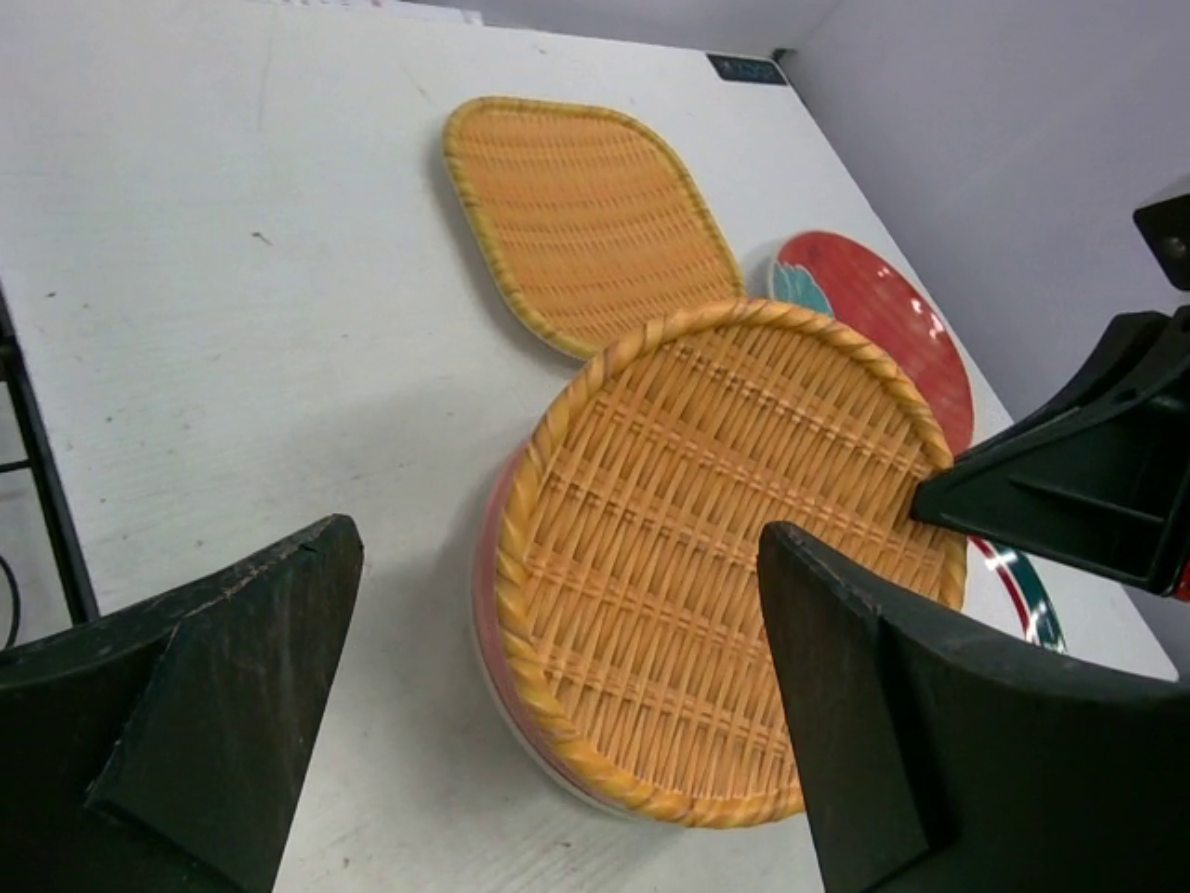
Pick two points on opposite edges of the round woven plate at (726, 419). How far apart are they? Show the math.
Actual size ≈ 17.3 cm
Opposite edges: (556, 758), (878, 349)
Size in pixels = sqrt((878 - 556)^2 + (758 - 349)^2) = 521 px
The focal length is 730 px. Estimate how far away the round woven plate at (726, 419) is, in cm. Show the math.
Distance from the camera = focal length * actual size / size in pixels = 730 * 17.3 / 521 = 24.2 cm
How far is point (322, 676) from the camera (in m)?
0.131
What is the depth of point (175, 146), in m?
0.369
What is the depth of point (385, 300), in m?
0.392
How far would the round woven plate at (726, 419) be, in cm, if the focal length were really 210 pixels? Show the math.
Distance from the camera = focal length * actual size / size in pixels = 210 * 17.3 / 521 = 7.0 cm
